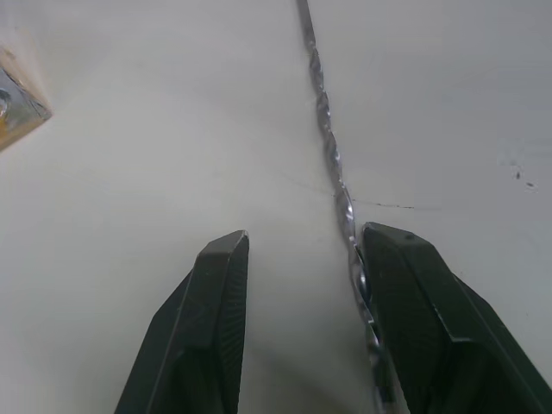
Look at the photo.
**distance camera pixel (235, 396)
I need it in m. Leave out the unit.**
0.073

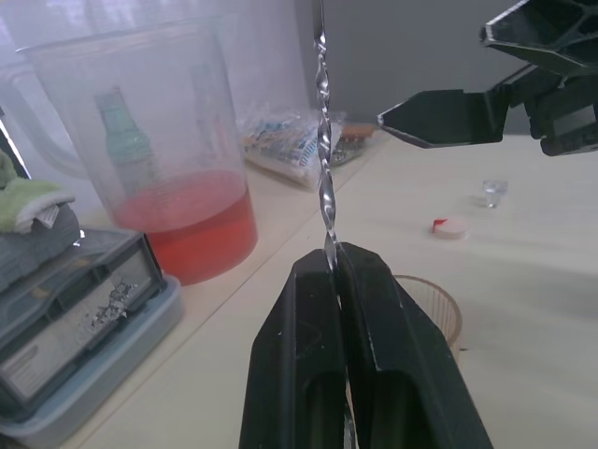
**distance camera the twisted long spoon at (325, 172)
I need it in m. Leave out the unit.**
0.105

